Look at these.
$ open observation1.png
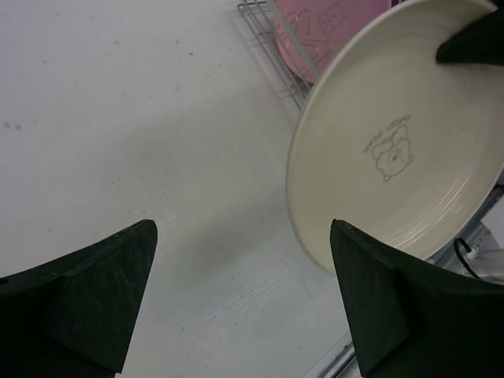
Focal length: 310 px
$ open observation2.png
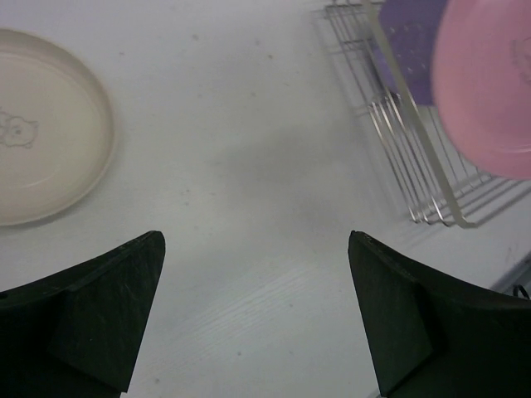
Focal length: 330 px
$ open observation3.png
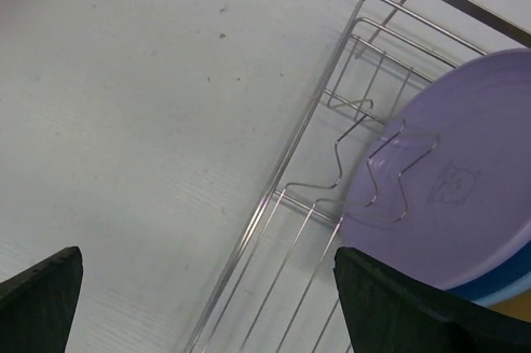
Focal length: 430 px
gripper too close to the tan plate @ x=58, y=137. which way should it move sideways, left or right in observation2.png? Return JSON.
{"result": "right"}
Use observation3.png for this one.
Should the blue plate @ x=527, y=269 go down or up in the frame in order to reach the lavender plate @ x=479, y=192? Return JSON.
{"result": "up"}
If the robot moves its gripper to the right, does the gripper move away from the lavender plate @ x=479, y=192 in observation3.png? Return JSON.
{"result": false}
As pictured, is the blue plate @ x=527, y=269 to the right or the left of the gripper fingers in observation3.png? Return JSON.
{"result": "right"}
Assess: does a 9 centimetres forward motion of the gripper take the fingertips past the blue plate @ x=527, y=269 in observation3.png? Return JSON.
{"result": true}
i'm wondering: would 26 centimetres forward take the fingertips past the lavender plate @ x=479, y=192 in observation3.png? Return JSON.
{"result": true}
